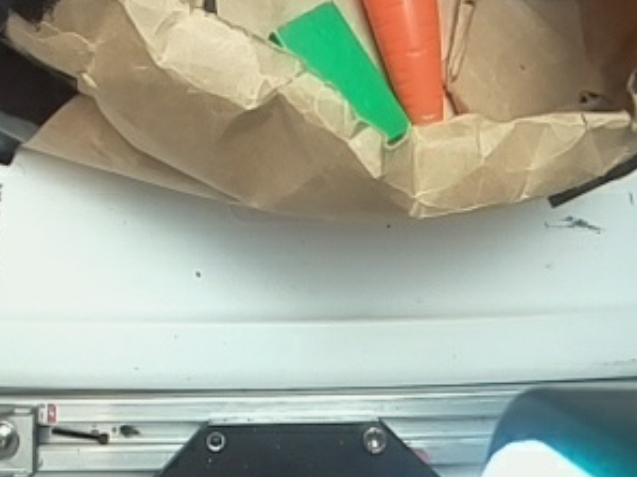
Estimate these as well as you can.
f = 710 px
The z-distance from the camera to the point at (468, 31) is 30.6 cm.
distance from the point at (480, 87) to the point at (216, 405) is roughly 17.1 cm
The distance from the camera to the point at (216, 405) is 28.9 cm.
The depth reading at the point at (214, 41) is 18.2 cm.
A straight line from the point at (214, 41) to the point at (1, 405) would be 18.5 cm long.
